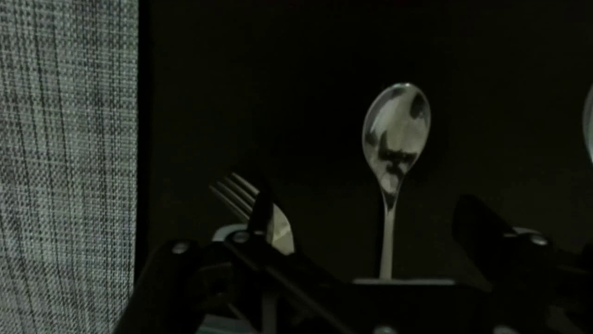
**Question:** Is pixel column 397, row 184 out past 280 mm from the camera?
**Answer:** no

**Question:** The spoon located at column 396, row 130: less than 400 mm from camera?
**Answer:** yes

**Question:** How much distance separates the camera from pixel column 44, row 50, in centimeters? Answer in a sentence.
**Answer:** Pixel column 44, row 50 sits 16.6 cm from the camera.

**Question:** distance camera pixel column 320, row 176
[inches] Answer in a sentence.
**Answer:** Pixel column 320, row 176 is at a depth of 7.6 in.

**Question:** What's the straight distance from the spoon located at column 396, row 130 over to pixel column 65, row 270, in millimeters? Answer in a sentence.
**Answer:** distance from the spoon located at column 396, row 130 to pixel column 65, row 270 is roughly 213 mm

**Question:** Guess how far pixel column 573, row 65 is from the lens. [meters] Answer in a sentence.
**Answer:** In this image, the depth of pixel column 573, row 65 is roughly 0.167 m.

